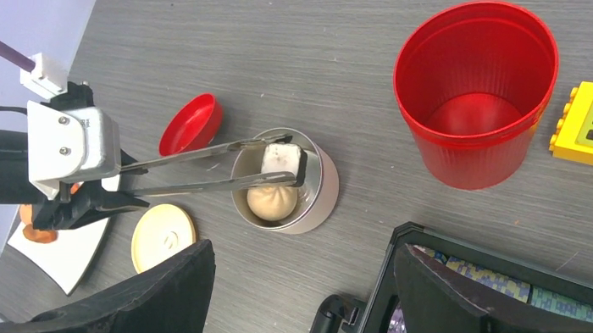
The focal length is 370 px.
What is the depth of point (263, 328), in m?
0.449
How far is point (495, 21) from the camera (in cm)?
26.8
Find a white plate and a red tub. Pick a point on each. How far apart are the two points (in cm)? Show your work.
White plate: at (62, 258), depth ≈ 60.4 cm
Red tub: at (478, 59), depth ≈ 32.1 cm
Offset across the image ≈ 60.1 cm
Depth offset = 60.4 − 32.1 = 28.3 cm
Total distance = √(offset across the image² + depth offset²) = √(60.1² + 28.3²) = 66.4 cm
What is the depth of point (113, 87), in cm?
65.1
